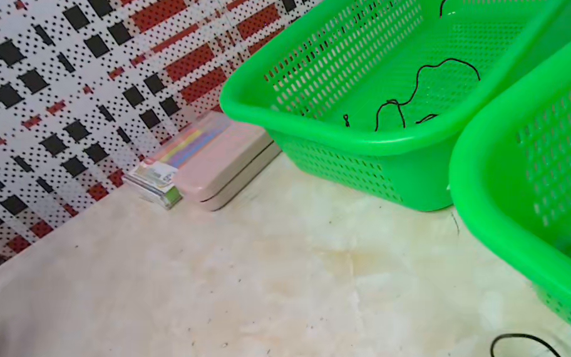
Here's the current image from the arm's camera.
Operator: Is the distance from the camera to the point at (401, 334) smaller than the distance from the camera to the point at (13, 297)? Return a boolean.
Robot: true
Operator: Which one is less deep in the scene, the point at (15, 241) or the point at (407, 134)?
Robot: the point at (407, 134)
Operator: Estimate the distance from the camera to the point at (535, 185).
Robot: roughly 23.2 centimeters
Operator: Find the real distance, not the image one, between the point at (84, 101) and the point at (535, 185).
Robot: roughly 55.7 centimeters
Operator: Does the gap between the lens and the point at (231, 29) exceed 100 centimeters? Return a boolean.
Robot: false
